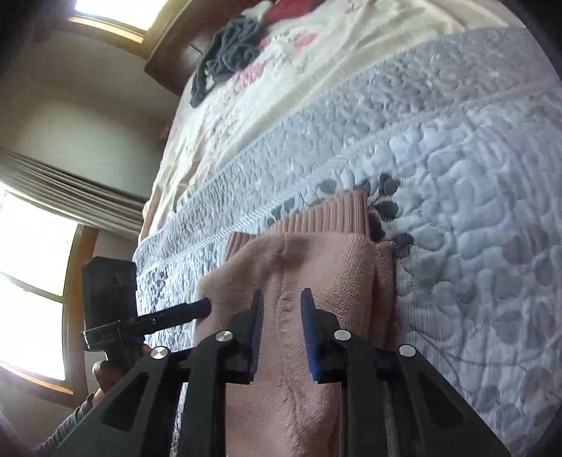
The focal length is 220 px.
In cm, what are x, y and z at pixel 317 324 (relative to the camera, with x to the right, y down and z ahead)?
(1.6, 3.8, 9.0)

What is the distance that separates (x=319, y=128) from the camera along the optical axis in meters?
0.26

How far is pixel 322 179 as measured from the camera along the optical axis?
23.6cm

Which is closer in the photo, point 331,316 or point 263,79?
point 331,316

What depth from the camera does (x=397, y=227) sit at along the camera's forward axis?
156 millimetres

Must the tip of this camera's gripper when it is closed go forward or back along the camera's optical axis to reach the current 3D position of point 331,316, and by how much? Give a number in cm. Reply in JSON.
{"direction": "back", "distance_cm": 3.3}

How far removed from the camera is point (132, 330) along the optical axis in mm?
150

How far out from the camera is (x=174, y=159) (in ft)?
2.79

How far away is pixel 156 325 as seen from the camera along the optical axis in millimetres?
163

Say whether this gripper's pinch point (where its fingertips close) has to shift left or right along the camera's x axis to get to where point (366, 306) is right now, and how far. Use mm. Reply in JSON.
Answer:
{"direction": "right", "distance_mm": 55}

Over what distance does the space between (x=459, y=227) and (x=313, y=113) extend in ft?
0.83

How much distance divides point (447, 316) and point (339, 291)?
0.08 m

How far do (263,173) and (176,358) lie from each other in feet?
1.07

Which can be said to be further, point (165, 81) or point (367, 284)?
point (165, 81)

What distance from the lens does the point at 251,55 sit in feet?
1.94

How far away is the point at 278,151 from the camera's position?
0.32m

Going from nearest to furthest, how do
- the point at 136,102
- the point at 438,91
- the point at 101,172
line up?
the point at 438,91
the point at 101,172
the point at 136,102

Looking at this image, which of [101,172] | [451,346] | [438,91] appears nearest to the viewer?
[451,346]

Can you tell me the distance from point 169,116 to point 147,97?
12.86 inches

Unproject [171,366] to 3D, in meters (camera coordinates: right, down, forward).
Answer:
(-0.042, 0.048, 0.064)

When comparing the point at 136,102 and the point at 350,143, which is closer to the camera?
the point at 350,143

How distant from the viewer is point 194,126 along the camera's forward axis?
811mm

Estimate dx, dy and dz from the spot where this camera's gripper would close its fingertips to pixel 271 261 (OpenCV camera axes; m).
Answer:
(-0.009, -0.019, 0.053)

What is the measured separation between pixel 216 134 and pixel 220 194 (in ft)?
0.90

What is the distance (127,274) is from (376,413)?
0.30 meters

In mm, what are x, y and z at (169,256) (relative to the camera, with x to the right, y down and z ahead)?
(-322, 49, 565)

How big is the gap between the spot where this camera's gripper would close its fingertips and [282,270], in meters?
0.05
